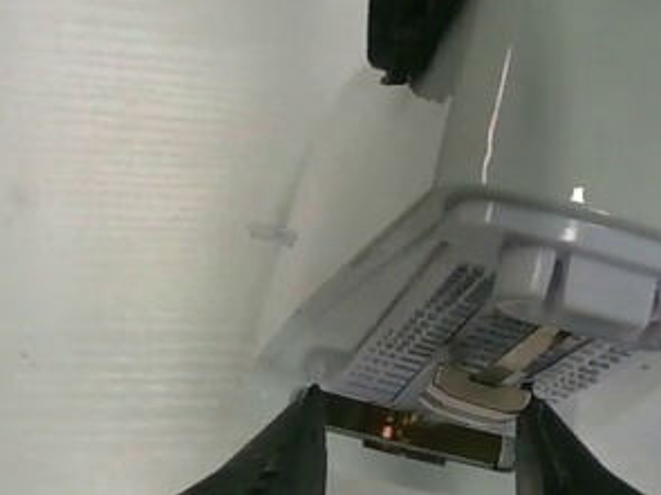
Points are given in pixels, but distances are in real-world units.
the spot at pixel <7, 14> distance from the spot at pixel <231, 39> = 7.0 cm
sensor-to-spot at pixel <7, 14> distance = 29.8 cm
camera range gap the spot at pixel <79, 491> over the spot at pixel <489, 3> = 18.5 cm
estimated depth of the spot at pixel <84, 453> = 27.3 cm
